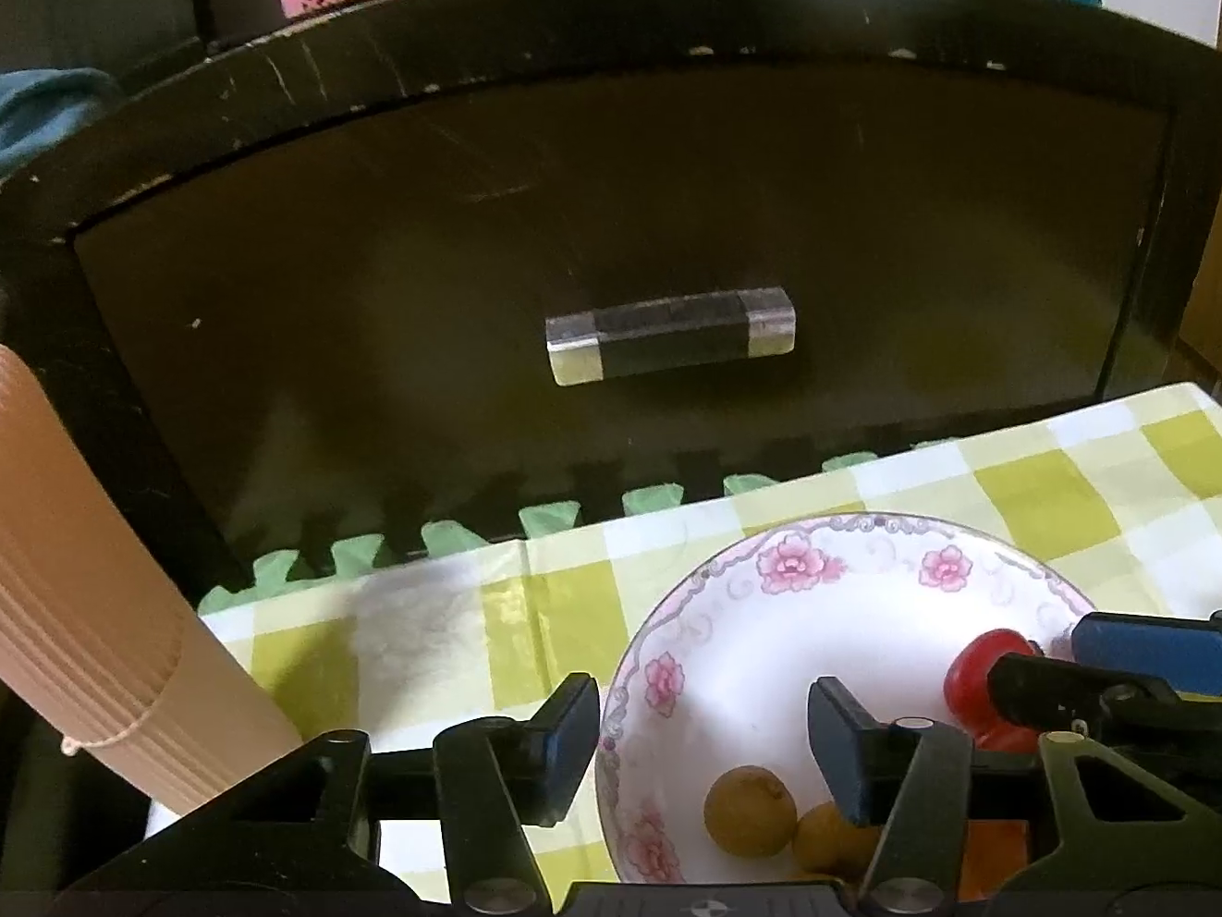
* **the white floral plate range from camera:** 25 centimeters
* **the metal handle estimated length:** 9 centimeters
* **the tall pink ribbed container at [157, 727] z distance from camera:** 14 centimeters
* **measured depth of the metal handle:** 24 centimeters
